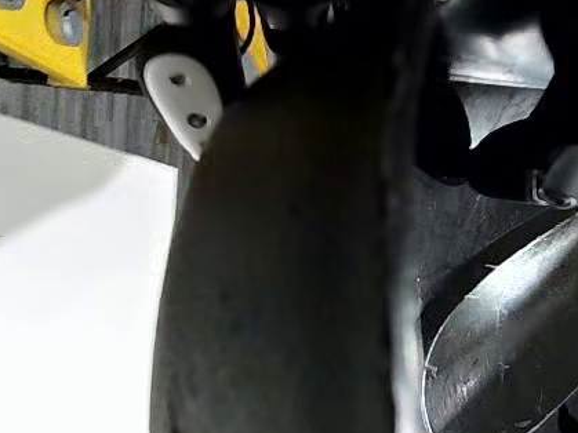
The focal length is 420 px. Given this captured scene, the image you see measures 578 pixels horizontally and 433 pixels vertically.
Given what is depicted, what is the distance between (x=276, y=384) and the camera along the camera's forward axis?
0.184 ft

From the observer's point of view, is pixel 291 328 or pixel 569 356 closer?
pixel 291 328

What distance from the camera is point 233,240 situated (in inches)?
2.63

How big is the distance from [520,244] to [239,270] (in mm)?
128

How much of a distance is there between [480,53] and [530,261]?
95 millimetres

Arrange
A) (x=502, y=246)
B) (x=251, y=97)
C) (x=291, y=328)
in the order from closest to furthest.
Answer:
(x=291, y=328)
(x=251, y=97)
(x=502, y=246)

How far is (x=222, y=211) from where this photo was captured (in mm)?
71

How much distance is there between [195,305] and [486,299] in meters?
0.118

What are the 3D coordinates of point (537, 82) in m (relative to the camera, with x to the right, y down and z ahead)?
(0.060, -0.033, 0.094)

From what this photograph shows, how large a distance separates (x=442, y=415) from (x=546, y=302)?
0.068 m

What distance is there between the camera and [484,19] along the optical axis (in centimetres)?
8.1

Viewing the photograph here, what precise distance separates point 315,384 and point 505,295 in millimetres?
127

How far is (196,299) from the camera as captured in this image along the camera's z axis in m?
0.071

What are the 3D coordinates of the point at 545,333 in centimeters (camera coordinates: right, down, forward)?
(10.8, 4.9, 15.7)

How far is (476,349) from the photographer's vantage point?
0.143 m

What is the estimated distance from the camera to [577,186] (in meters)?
0.080

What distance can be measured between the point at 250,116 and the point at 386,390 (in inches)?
2.18

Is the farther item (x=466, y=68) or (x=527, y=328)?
(x=527, y=328)

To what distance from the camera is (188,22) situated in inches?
3.41

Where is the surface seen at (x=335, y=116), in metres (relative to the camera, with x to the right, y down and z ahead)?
(0.007, -0.015, 0.062)

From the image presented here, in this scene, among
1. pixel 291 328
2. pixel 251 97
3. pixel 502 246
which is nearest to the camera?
pixel 291 328

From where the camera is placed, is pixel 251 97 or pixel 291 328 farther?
pixel 251 97

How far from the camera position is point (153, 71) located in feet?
0.313
